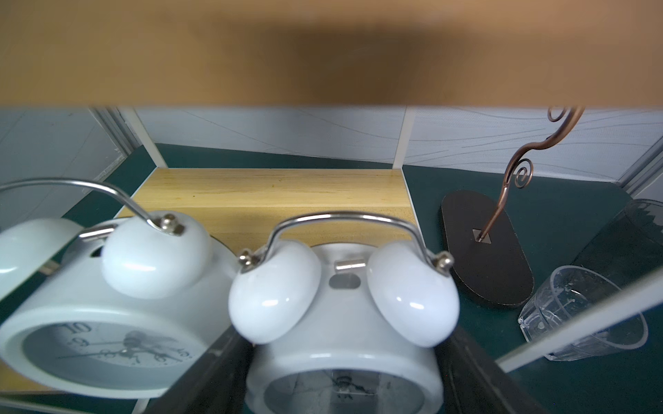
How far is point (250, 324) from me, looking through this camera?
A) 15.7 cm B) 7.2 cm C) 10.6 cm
B) 7.2 cm
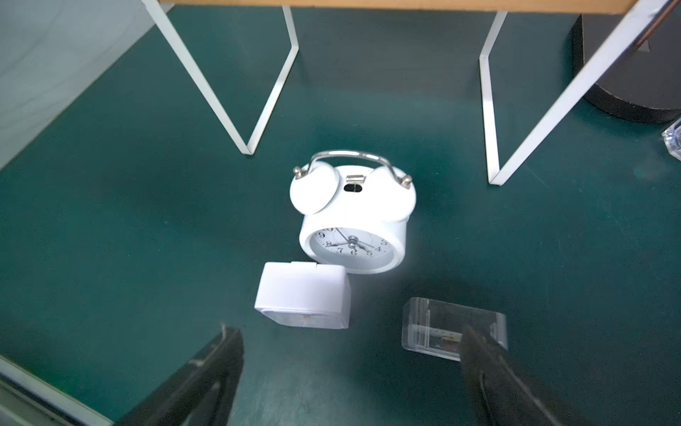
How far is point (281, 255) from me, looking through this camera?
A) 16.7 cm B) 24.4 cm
B) 24.4 cm
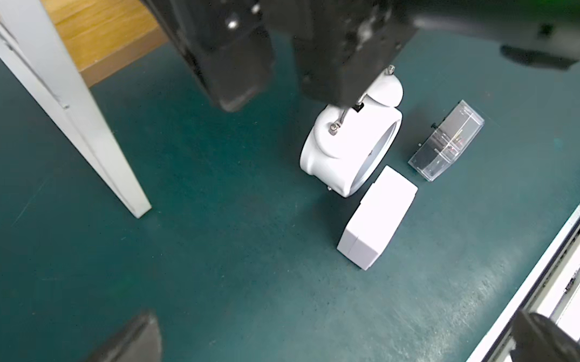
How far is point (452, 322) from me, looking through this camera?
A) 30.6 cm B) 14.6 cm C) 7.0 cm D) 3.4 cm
A) 30.6 cm
